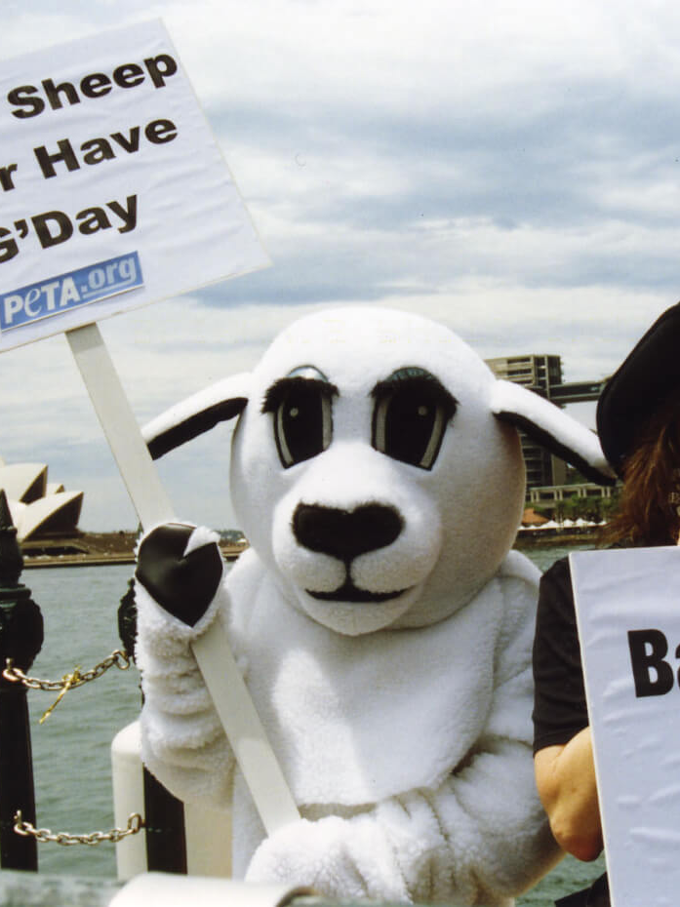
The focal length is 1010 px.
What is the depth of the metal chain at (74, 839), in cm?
262.1
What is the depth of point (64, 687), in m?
2.830
